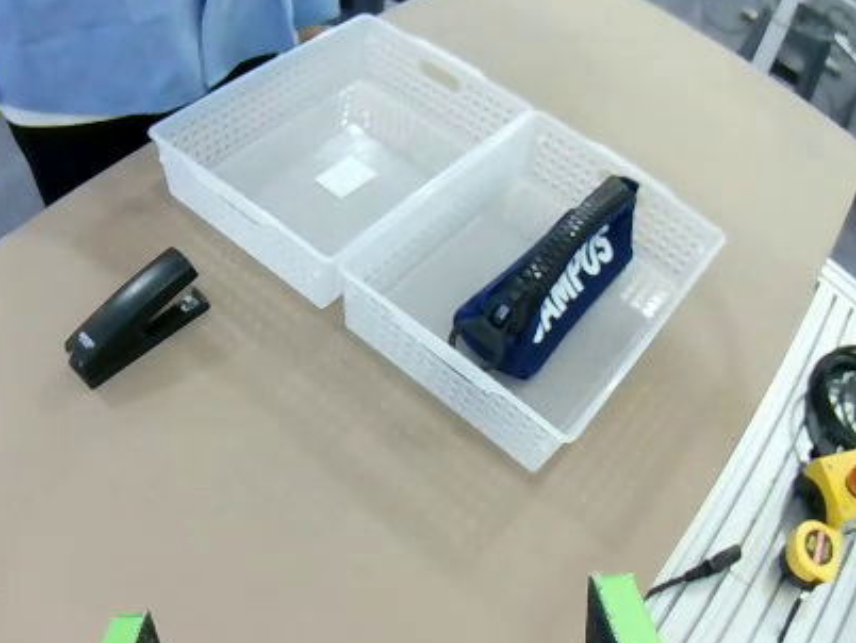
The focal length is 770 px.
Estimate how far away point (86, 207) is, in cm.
67.4
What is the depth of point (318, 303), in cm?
62.4
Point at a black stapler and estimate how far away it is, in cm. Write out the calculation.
Position in the image: (154, 303)
Edge pixels: (76, 369), (195, 273)
Size in the image = √((195 - 76)² + (369 - 273)²) = 153 px
Actual size ≈ 11.5 cm
Distance = focal length × actual size / size in the image = 770 × 11.5 / 153 = 57.9 cm
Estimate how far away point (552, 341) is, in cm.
59.9
